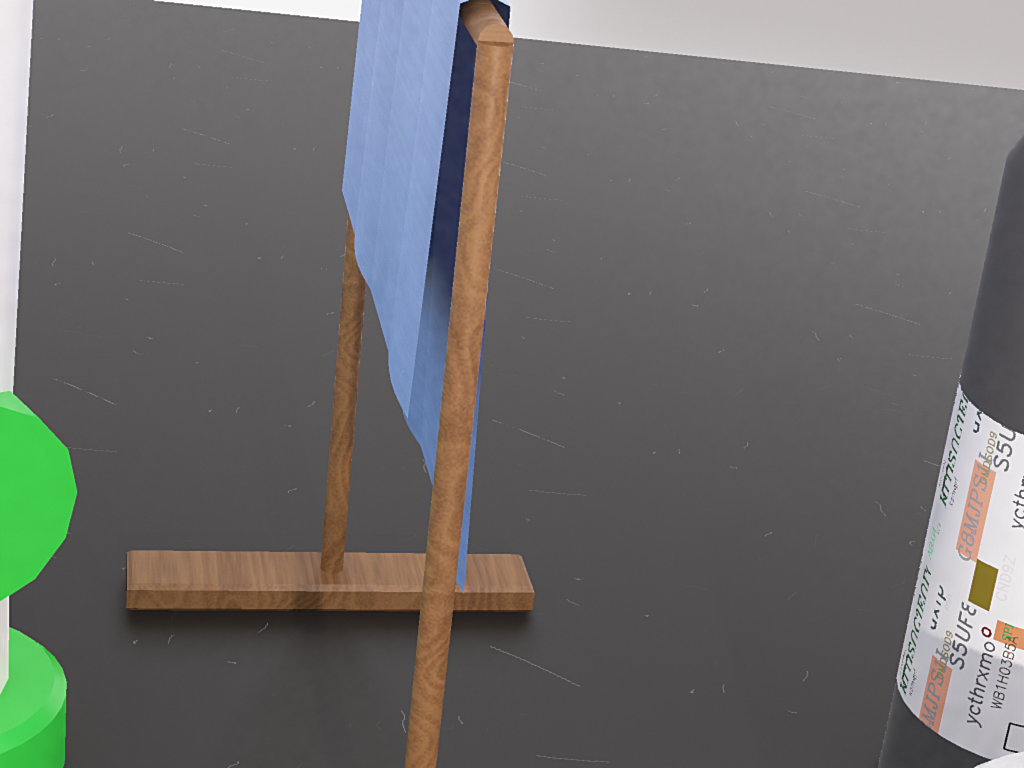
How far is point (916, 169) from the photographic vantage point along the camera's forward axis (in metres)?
1.455

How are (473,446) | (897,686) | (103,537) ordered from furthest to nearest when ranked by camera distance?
(103,537)
(897,686)
(473,446)

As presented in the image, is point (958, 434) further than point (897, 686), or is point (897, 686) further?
point (897, 686)

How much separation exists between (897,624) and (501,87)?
418mm

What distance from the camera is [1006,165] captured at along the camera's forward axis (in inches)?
25.22

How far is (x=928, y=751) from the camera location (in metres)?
0.693

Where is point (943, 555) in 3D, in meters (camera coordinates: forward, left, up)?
(0.676, -0.144, -0.057)

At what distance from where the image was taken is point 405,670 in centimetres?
76.4

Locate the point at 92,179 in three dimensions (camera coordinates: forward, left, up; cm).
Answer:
(124.4, 25.8, 12.6)

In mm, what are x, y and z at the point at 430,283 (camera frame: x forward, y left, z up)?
(641, 26, 32)

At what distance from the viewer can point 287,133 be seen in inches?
54.11

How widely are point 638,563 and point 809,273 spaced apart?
410 mm

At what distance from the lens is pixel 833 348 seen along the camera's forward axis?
1.115m

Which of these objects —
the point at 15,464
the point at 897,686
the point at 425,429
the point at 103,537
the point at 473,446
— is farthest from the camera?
the point at 103,537

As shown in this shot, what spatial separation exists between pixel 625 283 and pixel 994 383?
0.541 metres

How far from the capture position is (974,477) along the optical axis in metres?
0.657

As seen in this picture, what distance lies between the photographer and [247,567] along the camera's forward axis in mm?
799

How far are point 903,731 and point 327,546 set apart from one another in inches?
9.26

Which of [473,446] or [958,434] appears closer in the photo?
[473,446]

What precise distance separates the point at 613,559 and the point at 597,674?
0.095 meters

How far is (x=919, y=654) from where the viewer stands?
0.693 metres

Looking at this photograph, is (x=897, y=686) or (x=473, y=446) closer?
(x=473, y=446)

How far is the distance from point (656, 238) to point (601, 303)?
12.8cm
